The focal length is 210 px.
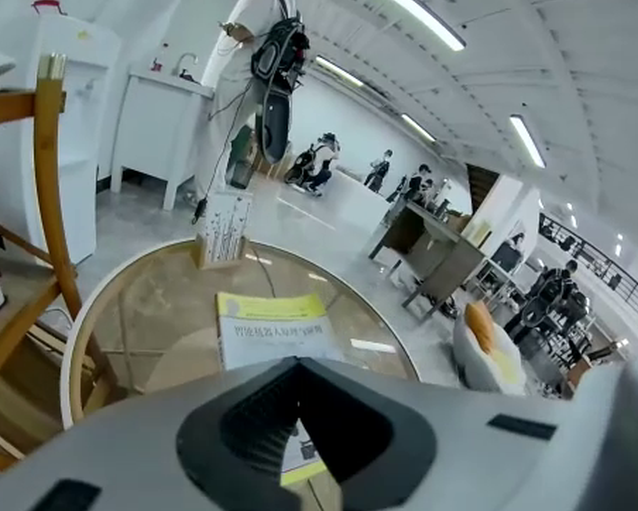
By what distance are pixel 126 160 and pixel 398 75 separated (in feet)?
16.043

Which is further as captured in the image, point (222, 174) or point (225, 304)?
point (222, 174)

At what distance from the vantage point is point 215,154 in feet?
3.836

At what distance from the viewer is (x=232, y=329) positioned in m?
0.268

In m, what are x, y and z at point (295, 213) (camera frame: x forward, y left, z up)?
(2.427, 0.268, 0.488)

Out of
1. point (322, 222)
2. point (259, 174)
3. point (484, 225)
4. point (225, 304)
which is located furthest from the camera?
point (259, 174)

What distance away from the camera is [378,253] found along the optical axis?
2.803 metres

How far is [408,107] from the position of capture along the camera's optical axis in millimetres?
4531

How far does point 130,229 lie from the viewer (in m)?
0.870

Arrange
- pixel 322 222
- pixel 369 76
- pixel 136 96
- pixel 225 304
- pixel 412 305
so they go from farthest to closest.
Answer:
pixel 369 76, pixel 322 222, pixel 412 305, pixel 136 96, pixel 225 304

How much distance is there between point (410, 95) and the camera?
4004 mm

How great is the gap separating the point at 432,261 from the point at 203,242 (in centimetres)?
193.4

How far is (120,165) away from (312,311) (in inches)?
61.05

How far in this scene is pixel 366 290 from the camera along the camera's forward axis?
5.720ft

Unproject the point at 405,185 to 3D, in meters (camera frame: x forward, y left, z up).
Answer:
(5.023, -2.189, 1.731)

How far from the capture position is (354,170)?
220.65 inches

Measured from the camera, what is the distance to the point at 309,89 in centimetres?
439.5

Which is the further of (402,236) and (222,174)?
(402,236)

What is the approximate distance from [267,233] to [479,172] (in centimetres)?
639.4

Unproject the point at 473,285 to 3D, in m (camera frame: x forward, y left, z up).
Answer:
(4.061, -3.316, -0.648)

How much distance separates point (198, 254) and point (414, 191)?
535.8cm

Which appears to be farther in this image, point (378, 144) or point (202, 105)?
point (378, 144)

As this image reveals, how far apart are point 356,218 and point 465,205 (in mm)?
4290
